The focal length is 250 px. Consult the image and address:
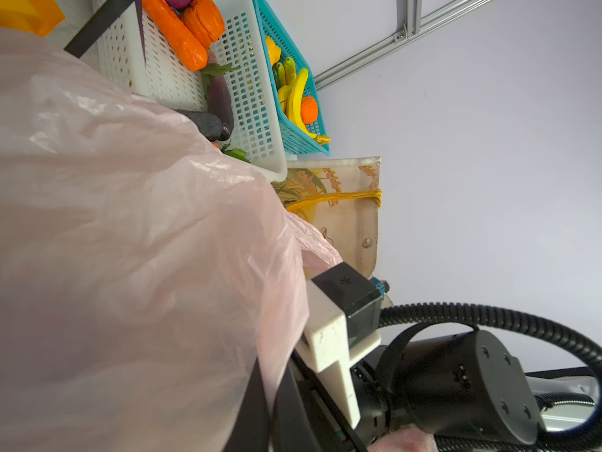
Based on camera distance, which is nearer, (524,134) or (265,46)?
(265,46)

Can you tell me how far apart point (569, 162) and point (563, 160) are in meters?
0.010

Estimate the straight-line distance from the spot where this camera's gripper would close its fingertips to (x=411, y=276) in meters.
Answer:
0.763

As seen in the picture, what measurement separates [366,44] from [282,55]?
25.9cm

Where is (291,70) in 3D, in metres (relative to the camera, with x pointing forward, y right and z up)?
(0.648, -0.029, 0.373)

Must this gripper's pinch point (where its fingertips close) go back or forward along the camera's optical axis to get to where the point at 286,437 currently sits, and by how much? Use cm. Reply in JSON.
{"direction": "back", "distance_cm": 3.4}

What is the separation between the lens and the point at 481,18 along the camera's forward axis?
2.251 feet

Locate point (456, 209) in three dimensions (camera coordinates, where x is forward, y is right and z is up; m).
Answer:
(0.730, 0.409, 0.041)

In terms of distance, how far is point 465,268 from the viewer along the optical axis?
73.1 cm

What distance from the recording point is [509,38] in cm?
67.0

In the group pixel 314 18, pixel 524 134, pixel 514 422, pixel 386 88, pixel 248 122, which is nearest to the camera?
pixel 514 422

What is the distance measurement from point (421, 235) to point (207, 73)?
0.662 m

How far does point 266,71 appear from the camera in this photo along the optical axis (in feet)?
1.409

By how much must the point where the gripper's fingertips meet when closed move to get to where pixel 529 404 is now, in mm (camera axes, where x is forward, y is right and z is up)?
(82, 152, -53)

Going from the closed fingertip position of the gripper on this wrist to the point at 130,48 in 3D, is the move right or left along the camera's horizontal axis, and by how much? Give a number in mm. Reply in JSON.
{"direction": "left", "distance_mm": 114}

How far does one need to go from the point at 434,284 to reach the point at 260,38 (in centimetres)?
71.3

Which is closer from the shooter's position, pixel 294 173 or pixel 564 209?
pixel 294 173

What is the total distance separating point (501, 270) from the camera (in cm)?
70.4

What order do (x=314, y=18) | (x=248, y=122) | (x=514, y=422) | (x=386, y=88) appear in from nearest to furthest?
1. (x=514, y=422)
2. (x=248, y=122)
3. (x=314, y=18)
4. (x=386, y=88)

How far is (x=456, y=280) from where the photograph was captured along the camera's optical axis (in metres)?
0.740

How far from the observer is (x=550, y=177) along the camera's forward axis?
0.660 meters

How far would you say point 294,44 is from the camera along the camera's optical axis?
2.124ft

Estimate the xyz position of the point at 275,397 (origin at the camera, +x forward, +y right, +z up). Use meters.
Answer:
(0.071, -0.008, -0.045)

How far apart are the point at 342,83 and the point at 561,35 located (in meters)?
0.490

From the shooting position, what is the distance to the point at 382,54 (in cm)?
75.4

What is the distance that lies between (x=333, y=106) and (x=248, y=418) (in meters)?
0.876

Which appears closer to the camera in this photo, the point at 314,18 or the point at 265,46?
the point at 265,46
